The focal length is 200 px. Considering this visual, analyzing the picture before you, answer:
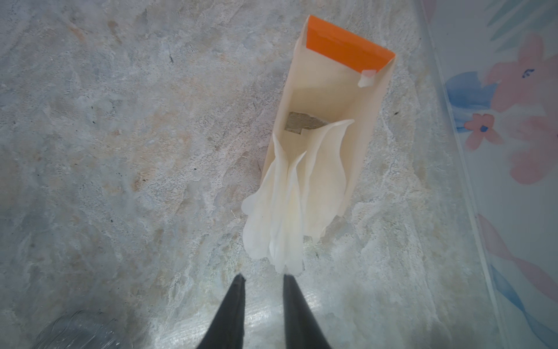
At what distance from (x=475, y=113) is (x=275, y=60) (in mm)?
278

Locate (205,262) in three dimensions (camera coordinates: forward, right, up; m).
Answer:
(0.231, -0.070, -0.098)

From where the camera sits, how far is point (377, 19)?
0.808ft

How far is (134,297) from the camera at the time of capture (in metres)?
0.23

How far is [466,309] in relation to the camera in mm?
236

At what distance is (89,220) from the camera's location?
0.23m

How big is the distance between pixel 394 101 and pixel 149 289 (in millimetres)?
364

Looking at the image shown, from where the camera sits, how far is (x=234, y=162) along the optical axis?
236 mm

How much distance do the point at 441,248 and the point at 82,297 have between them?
42.9 cm

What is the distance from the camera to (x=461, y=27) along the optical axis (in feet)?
0.85

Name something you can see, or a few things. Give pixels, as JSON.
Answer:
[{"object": "coffee filters", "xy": [283, 205]}]

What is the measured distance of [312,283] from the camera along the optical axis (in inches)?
9.17

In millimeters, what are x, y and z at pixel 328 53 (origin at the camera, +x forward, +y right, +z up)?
(119, 39, 69)

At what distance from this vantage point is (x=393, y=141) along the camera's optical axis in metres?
0.24

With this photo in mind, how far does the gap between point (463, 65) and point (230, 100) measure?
319 millimetres
